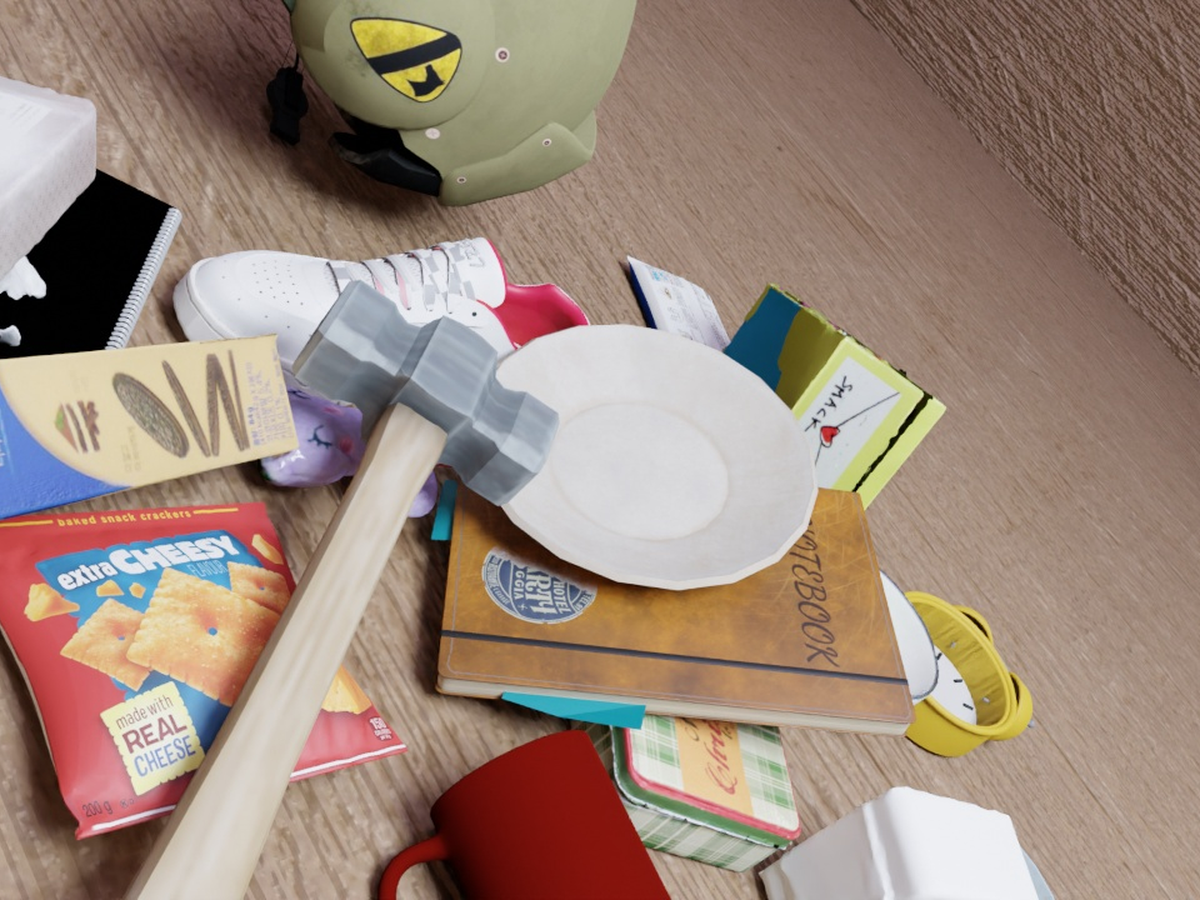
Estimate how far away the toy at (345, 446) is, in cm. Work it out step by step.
Endpoints: (263, 458), (426, 514)
Actual size ~ 8.7 cm
Apparent size = sqrt((426 - 263)**2 + (514 - 458)**2) = 172 px
Focal length ~ 1150 px
Depth = focal length * actual size / apparent size = 1150 * 8.7 / 172 = 58.2 cm
